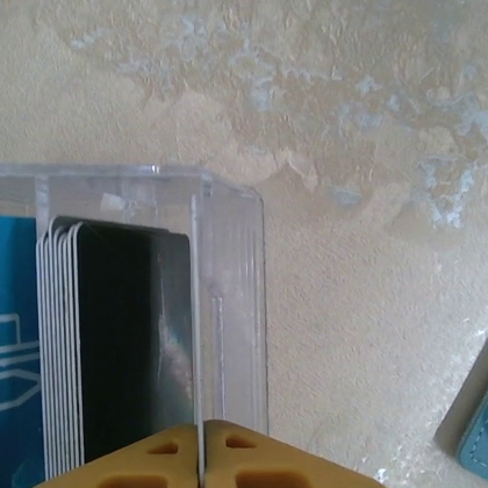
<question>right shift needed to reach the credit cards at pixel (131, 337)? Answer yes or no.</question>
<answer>no</answer>
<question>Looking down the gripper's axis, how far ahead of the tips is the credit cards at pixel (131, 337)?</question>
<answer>Still 0.013 m.</answer>
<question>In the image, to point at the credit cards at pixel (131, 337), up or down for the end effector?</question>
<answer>Move up in the image.</answer>
